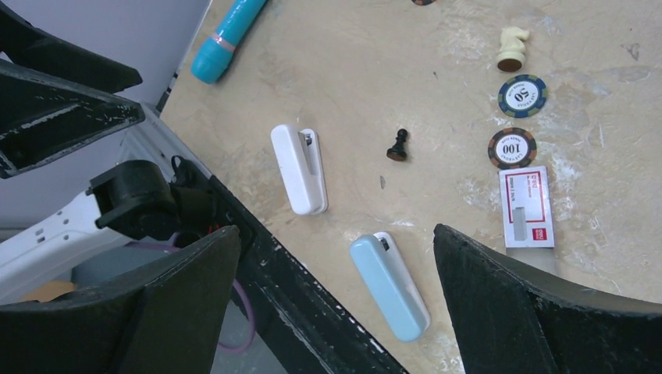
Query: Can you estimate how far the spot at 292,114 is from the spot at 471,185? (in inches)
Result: Around 9.5 inches.
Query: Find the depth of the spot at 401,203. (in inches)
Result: Around 14.1 inches.
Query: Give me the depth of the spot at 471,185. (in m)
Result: Around 0.323 metres.
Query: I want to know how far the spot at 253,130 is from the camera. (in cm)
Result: Around 47.9 centimetres.
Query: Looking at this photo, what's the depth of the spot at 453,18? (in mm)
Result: Around 345 millimetres.
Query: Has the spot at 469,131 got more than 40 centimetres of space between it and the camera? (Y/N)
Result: N.
